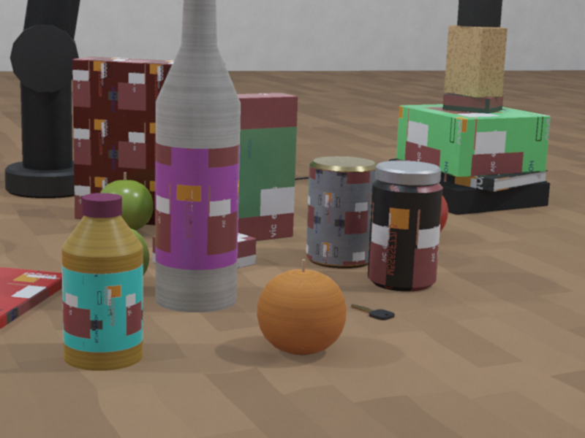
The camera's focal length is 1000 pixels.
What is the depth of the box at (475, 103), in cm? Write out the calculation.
Physical size ≈ 8.3 cm
Edge pixels: (443, 102), (502, 104)
Apparent size = √((502 − 443)² + (104 − 102)²) = 59 px
Depth = focal length × physical size / apparent size = 1000 × 8.3 / 59 = 140.7 cm
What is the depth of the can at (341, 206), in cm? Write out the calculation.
Physical size ≈ 12.1 cm
Edge pixels: (339, 268), (343, 156)
Apparent size = √((343 − 339)² + (268 − 156)²) = 112 px
Depth = focal length × physical size / apparent size = 1000 × 12.1 / 112 = 108.0 cm
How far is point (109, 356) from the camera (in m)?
0.76
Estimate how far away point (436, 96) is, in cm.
287.4
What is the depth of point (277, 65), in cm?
358.4
